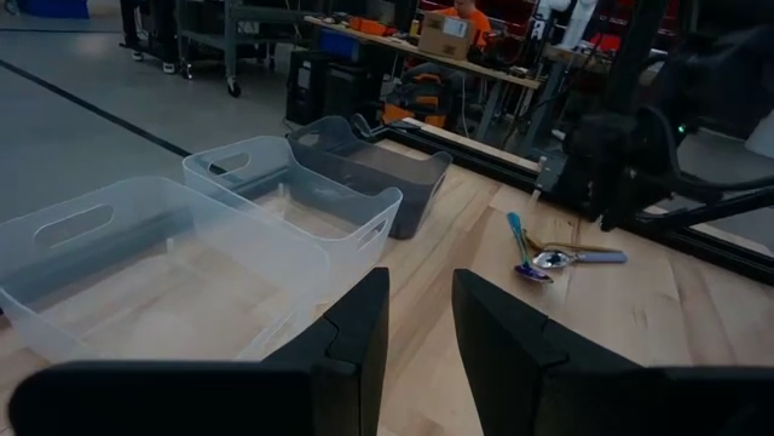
Range to the iridescent blue utensil @ (530, 273) (inches)? No need to be exact. Number only.
Answer: 18
Is the iridescent blue utensil @ (530, 273) to the gripper's left or to its right?
Answer: right
